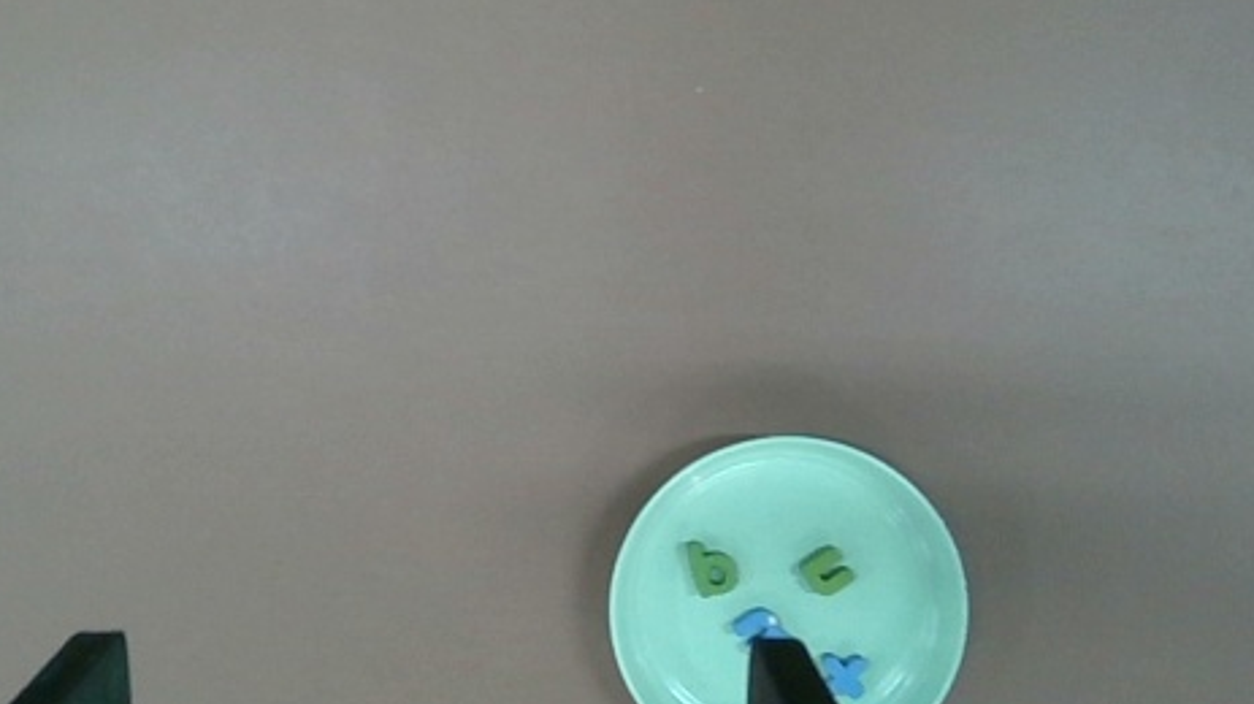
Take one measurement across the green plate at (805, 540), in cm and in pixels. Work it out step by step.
Physical span ≈ 20.0 cm
Edges: (610, 625), (962, 579)
Apparent span = √((962 − 610)² + (625 − 579)²) = 355 px
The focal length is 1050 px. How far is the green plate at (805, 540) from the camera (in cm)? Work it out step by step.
Depth = focal length × physical span ÷ apparent span = 1050 × 20.0 ÷ 355 = 59.2 cm
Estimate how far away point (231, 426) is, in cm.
63.0
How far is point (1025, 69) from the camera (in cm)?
60.8
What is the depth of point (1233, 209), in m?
0.604
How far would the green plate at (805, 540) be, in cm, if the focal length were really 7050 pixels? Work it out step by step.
Depth = focal length × physical span ÷ apparent span = 7050 × 20.0 ÷ 355 = 397.2 cm
